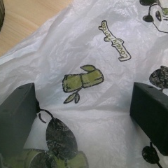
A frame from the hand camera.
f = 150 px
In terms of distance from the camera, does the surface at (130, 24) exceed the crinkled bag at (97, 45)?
yes
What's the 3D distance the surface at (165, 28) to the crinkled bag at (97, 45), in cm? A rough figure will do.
around 7 cm
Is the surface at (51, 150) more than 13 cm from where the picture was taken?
no
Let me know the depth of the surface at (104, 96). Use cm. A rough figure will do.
around 10 cm
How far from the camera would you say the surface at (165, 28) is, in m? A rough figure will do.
around 0.16 m
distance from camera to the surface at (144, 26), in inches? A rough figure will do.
around 6 in
